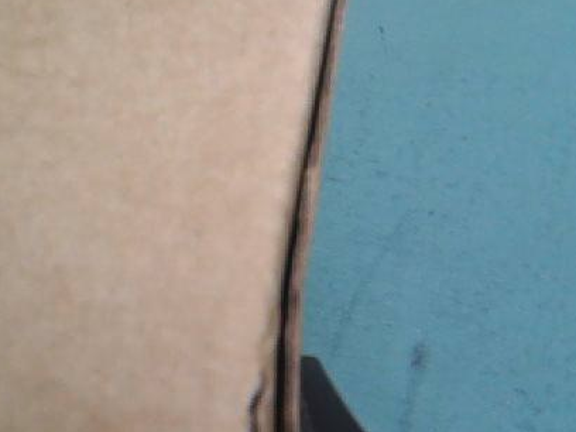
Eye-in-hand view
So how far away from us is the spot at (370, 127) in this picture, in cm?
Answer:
about 30.1 cm
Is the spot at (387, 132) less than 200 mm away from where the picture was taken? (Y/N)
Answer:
N
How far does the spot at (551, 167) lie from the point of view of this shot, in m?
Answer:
about 0.300 m
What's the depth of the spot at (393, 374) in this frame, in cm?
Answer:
about 26.7 cm
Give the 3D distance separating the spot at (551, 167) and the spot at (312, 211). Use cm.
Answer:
about 10.4 cm
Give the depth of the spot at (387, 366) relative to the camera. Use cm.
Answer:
about 26.8 cm
